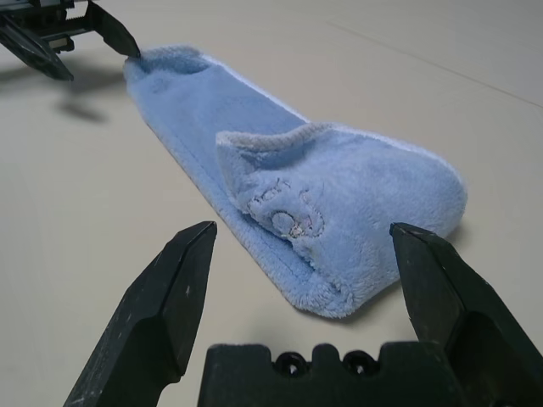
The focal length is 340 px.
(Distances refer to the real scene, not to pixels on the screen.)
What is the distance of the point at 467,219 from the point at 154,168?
24.1cm

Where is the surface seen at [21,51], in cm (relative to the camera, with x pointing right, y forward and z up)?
(-21.7, 29.2, 13.5)

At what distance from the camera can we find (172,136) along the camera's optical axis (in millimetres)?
288

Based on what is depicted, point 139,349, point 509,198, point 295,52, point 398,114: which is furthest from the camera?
point 295,52

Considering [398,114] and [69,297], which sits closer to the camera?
[69,297]

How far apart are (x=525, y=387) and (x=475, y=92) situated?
41.8 centimetres

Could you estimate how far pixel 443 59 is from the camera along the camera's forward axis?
46.6 cm

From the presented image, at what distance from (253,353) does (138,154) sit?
10.06 inches

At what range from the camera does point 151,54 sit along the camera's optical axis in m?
0.334

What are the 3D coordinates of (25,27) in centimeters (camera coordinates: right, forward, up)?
(-22.5, 30.7, 16.5)

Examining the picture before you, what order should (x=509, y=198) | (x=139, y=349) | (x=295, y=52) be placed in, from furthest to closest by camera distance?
1. (x=295, y=52)
2. (x=509, y=198)
3. (x=139, y=349)

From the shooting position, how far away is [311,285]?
17.2cm

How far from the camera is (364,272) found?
15.9 centimetres

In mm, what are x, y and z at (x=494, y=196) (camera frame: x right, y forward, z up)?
(176, 259, 6)

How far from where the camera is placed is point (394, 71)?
1.401 ft

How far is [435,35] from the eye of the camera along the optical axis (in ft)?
1.799

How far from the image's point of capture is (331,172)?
19.1 cm

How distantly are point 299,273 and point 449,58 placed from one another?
1.467 ft

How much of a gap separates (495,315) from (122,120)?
1.091ft

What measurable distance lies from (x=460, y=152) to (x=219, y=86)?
0.231 metres

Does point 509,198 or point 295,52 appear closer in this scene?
point 509,198

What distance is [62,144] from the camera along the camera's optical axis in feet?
0.959

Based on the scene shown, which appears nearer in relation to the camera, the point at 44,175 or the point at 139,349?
the point at 139,349
